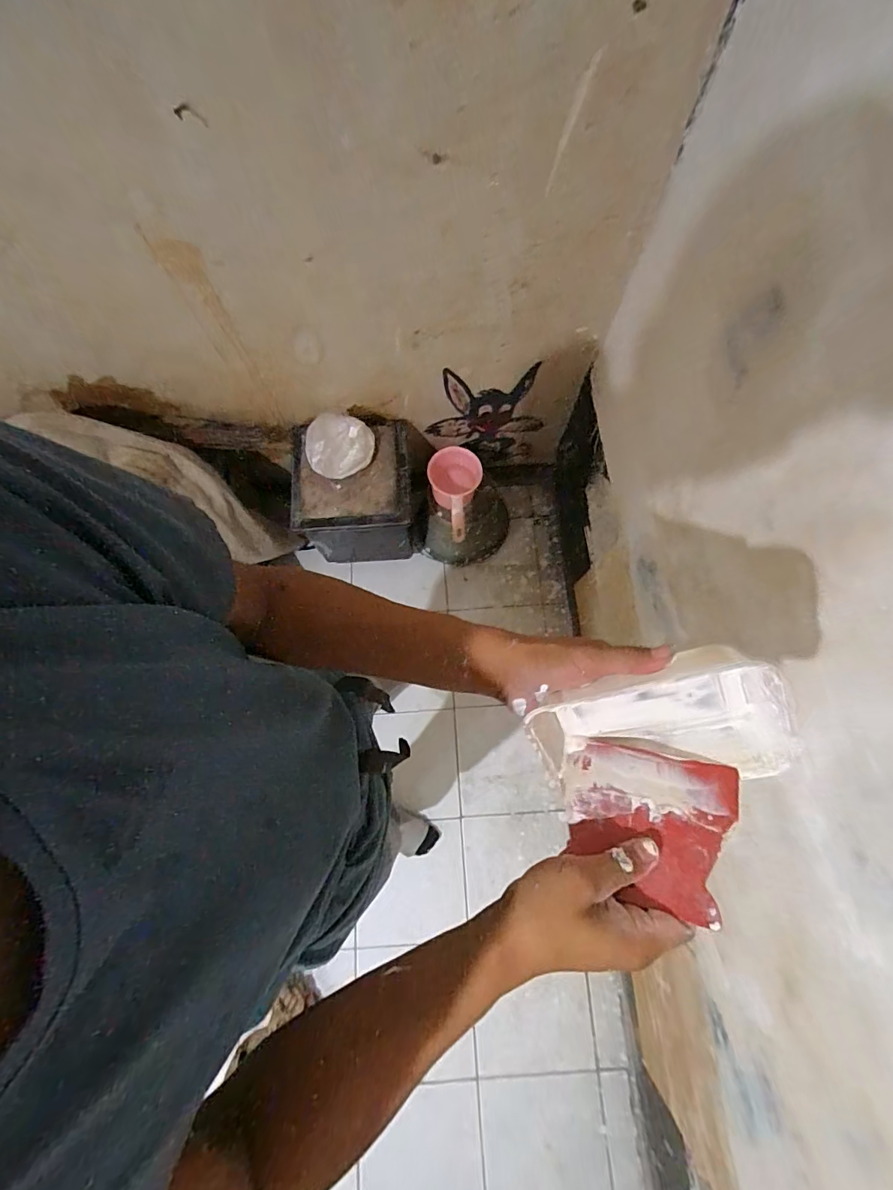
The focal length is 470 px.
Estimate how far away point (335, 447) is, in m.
1.037
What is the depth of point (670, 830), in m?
0.345
